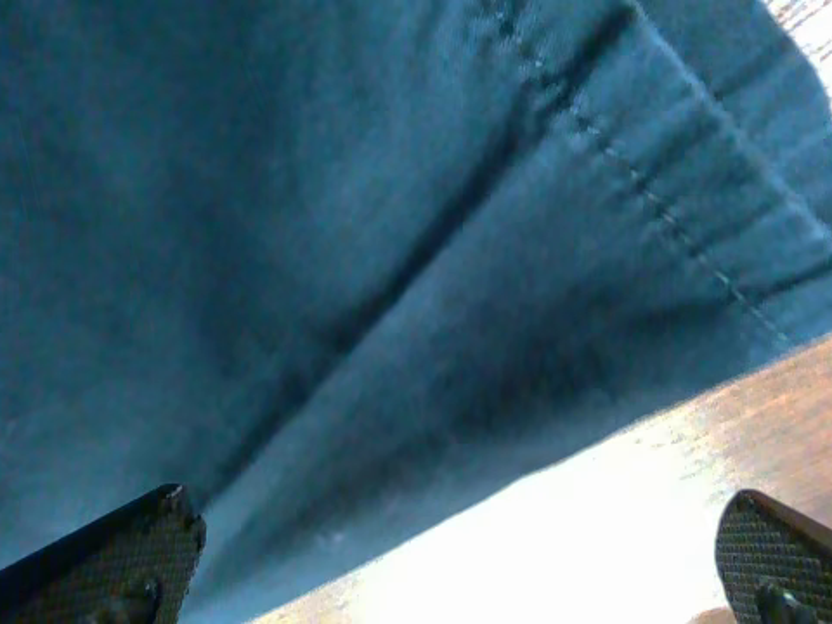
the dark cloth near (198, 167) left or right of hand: left
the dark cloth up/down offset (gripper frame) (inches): up by 2.1
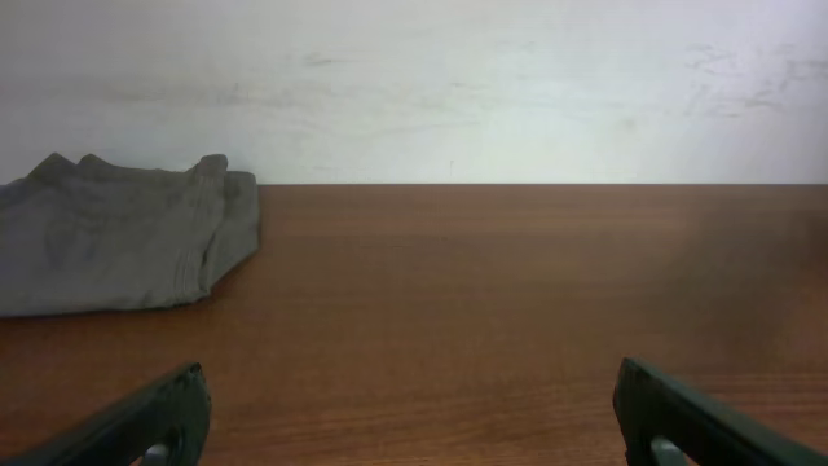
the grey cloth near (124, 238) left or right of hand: left
